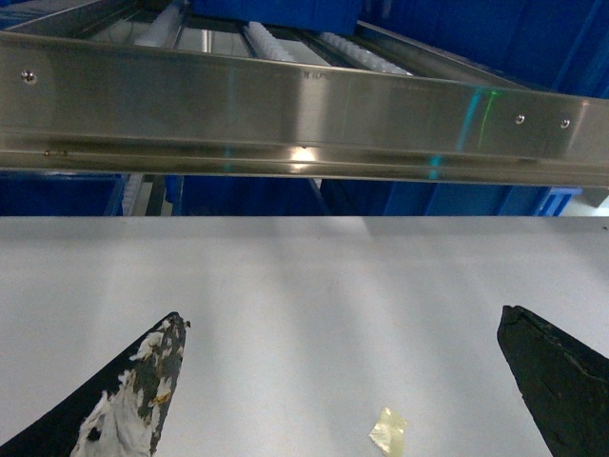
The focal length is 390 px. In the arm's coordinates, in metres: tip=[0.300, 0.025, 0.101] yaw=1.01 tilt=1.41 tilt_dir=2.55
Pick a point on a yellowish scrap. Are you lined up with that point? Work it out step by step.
Yellowish scrap: at (389, 431)
Where the gripper would land, going straight down: below the picture
Gap right in the picture ≈ 0.082 m
Gap up in the picture ≈ 0.062 m
Picture right, in the arm's axes = (cos(yaw), sin(yaw)) = (cos(1.01), sin(1.01)) = (0.532, 0.847)
Picture up, in the arm's axes = (-sin(yaw), cos(yaw)) = (-0.847, 0.532)
Move = gap right × picture right + gap up × picture up = 0.082 × (0.532, 0.847) + 0.062 × (-0.847, 0.532) = (-0.009, 0.102) m
Goal = tip + move = (0.300, 0.025) + (-0.009, 0.102) = (0.291, 0.127) m
Length of the move = √((-0.009)² + 0.102²) = 0.102 m
Lined up (within 0.02 m)? 0.102 ≥ 0.02, so no
